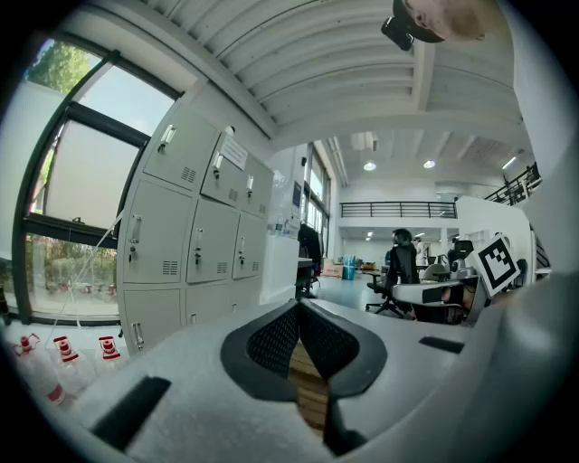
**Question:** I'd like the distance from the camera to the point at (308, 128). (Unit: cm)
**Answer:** About 152cm.

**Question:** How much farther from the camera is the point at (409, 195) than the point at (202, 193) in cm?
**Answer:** About 455cm.

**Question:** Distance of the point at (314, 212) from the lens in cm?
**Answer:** About 439cm.

